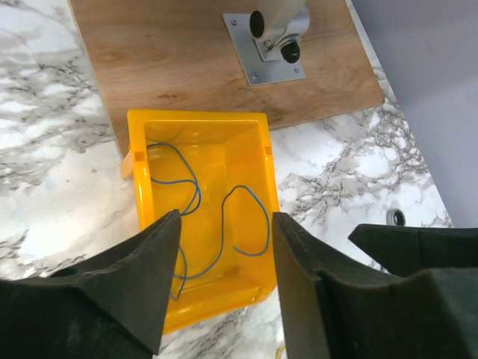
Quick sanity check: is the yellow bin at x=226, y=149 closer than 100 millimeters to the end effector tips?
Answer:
Nope.
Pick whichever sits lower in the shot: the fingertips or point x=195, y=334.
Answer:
Point x=195, y=334.
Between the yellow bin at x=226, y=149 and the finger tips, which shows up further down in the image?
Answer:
The finger tips.
